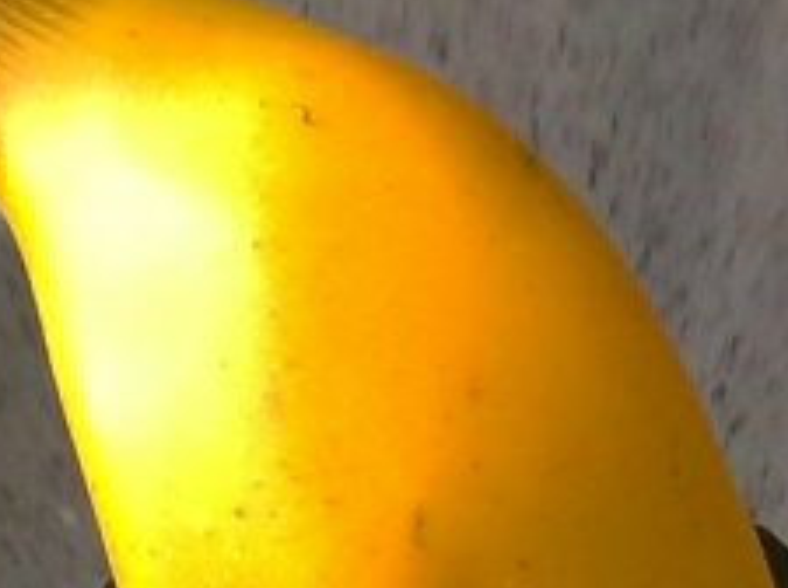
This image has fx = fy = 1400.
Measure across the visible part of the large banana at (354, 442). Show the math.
Physical span ~ 3.2 cm
Edge pixels: (108, 535), (659, 329)
Span in pixels = sqrt((659 - 108)**2 + (535 - 329)**2) = 588 px
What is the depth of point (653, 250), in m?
0.233
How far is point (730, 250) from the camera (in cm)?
23.0
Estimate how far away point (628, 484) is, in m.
0.072
